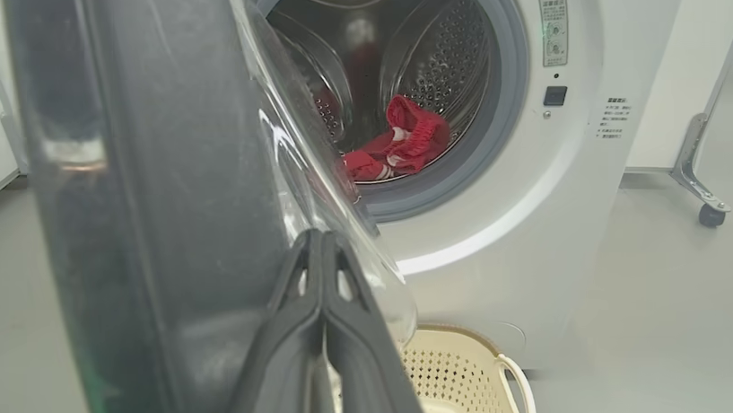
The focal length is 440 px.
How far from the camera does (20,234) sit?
903 mm

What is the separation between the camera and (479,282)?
57.3 cm

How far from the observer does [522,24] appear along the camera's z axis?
1.368 feet

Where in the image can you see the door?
(143, 120)

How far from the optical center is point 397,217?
1.746ft

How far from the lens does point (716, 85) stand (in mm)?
1030

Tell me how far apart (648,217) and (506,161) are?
77.3cm

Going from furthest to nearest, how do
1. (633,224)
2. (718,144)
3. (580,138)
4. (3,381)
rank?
1. (718,144)
2. (633,224)
3. (3,381)
4. (580,138)

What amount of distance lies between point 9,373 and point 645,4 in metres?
0.946

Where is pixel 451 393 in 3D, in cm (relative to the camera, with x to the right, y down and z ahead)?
(11.1, 25.3, 63.0)

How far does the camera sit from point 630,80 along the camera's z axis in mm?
437

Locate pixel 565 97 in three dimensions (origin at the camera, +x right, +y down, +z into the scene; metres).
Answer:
(0.199, -0.109, 0.460)

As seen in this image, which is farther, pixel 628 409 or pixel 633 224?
pixel 633 224

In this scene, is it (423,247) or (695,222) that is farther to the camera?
(695,222)

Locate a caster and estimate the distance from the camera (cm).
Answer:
[711,219], 107.5 cm

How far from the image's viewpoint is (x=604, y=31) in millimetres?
409

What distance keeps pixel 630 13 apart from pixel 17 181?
1.363 metres

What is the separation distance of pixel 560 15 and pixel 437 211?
0.240 meters

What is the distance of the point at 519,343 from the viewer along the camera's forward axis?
2.103 feet
